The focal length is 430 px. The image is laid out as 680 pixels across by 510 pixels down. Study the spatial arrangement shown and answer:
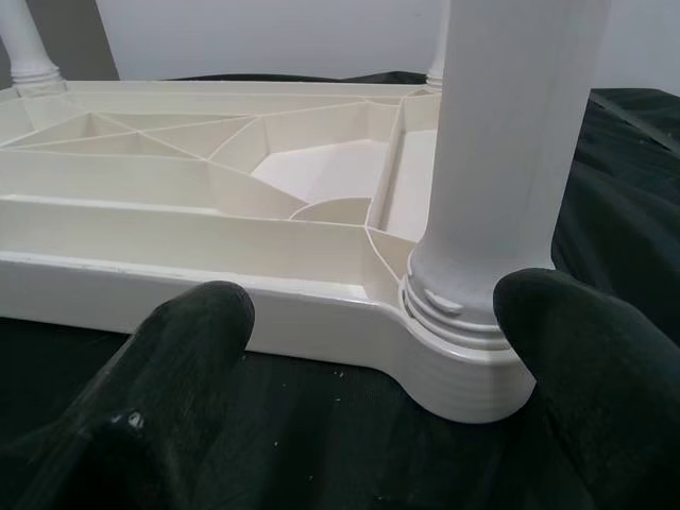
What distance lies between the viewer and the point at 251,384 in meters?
0.151

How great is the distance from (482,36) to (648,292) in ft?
0.516

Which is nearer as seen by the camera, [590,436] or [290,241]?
[590,436]

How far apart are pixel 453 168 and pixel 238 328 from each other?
6.4 centimetres

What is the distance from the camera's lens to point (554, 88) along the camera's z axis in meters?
0.091

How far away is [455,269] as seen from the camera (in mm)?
119

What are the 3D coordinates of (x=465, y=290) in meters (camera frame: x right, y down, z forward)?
(0.035, 0.012, 0.119)

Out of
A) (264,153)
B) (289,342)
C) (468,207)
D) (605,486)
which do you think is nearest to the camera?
(605,486)

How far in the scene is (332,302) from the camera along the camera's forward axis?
0.142 m

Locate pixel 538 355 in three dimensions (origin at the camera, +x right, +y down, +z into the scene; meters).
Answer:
(0.040, 0.022, 0.085)

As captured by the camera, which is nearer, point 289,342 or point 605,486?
point 605,486

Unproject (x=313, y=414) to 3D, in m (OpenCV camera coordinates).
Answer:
(-0.008, 0.055, 0.140)

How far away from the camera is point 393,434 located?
13.3 centimetres

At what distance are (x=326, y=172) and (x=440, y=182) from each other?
0.192 meters

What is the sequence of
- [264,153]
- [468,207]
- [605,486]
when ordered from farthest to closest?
[264,153] > [468,207] > [605,486]

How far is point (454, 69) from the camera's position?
0.098 meters

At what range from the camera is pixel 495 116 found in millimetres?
95

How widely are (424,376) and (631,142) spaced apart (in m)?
0.325

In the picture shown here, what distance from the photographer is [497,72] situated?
0.091 m

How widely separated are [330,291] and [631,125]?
377 millimetres

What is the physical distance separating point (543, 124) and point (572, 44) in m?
0.016

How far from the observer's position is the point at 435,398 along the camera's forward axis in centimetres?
13.5

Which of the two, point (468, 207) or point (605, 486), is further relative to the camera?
point (468, 207)
